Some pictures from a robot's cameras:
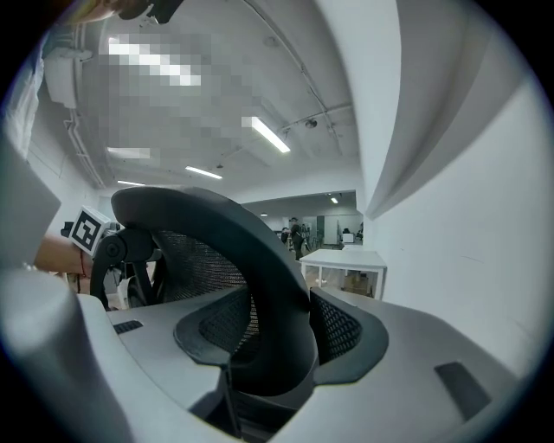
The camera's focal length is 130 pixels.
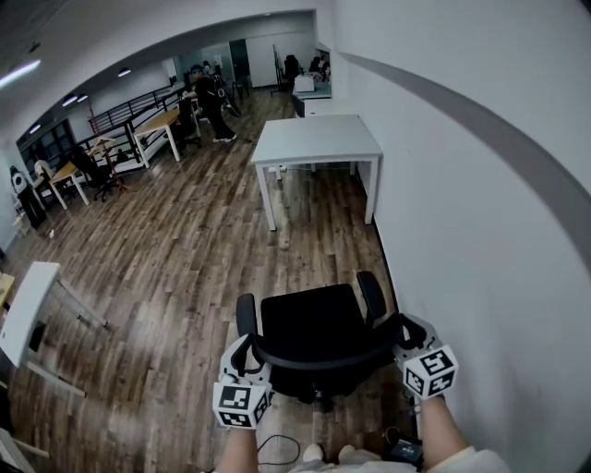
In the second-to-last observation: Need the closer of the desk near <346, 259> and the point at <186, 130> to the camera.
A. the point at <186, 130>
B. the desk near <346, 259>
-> B.
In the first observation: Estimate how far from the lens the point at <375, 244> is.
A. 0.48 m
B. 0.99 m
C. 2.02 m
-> C.
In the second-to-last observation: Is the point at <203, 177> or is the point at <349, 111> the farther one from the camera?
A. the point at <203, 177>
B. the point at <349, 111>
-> A.
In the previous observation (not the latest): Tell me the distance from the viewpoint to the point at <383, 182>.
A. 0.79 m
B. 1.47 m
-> A.
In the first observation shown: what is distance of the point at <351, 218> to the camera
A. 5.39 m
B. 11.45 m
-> A.
